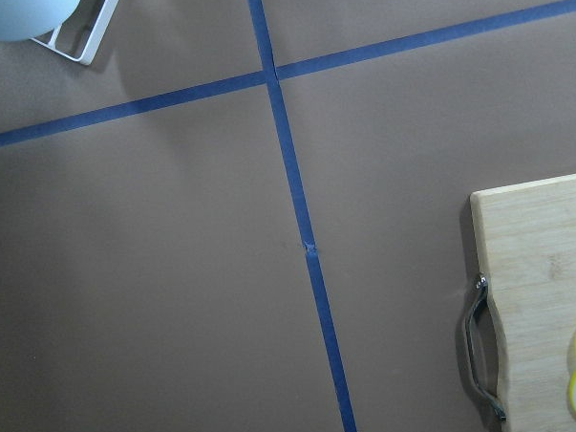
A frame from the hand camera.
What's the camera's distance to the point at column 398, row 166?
0.336m
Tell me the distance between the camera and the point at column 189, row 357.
0.358m
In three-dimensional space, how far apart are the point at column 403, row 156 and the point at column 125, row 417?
0.306m
